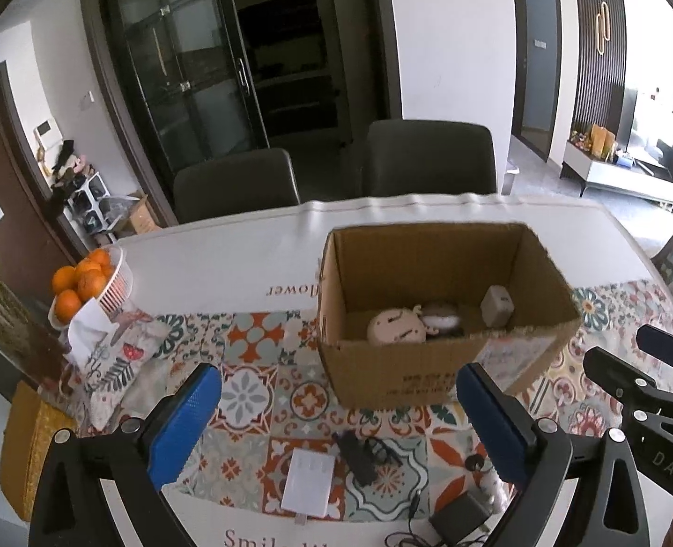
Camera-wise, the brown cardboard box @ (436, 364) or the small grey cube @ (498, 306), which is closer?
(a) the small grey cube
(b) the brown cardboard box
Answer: b
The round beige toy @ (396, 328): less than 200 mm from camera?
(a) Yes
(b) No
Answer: b
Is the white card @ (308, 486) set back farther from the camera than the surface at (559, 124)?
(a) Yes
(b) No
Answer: b
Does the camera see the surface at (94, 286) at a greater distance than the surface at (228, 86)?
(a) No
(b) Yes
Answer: a
